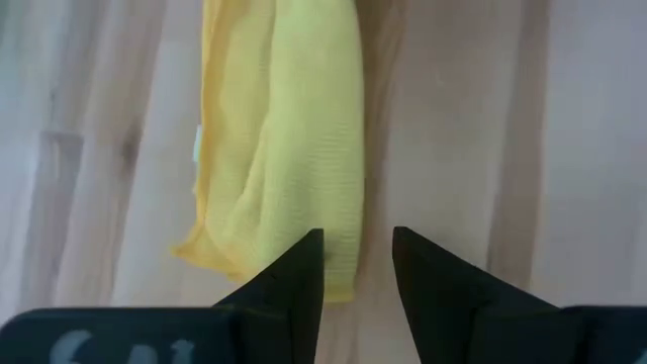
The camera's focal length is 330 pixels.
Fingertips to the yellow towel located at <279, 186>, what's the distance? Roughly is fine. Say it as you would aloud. thirty-two millimetres
